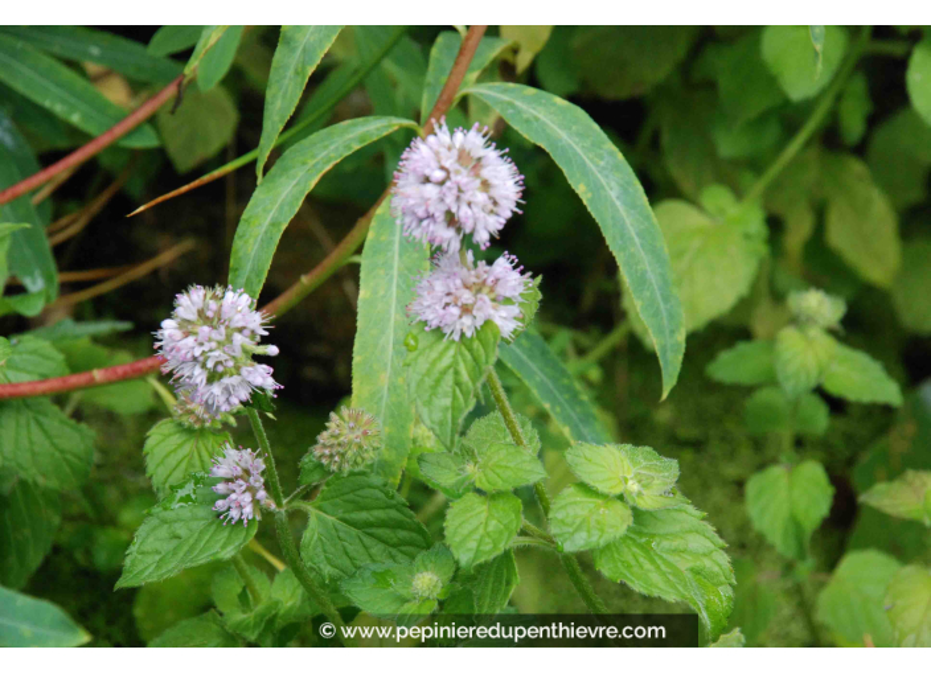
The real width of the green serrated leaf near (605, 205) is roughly 1.1 cm.
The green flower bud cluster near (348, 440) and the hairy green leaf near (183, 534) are 3.5 cm apart.
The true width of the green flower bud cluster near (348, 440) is 1.3 cm.
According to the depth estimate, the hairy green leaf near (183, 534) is 24.1 cm from the camera.
